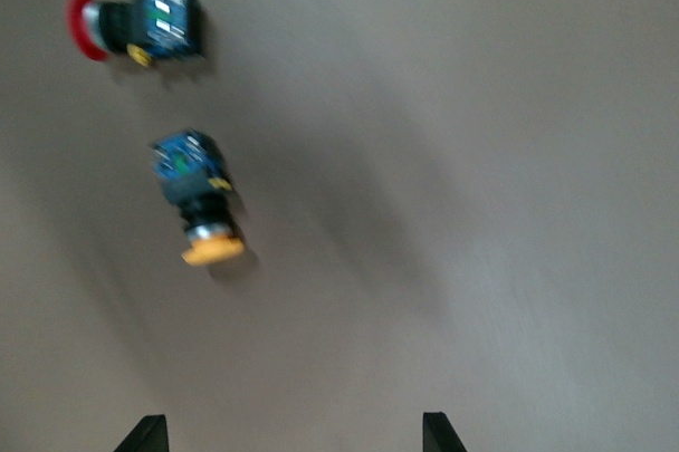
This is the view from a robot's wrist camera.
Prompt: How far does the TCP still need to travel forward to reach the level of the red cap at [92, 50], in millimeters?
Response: Roughly 136 millimeters.

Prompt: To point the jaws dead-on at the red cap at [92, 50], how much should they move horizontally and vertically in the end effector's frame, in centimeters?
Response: 13.8 centimeters left / 18.3 centimeters up.

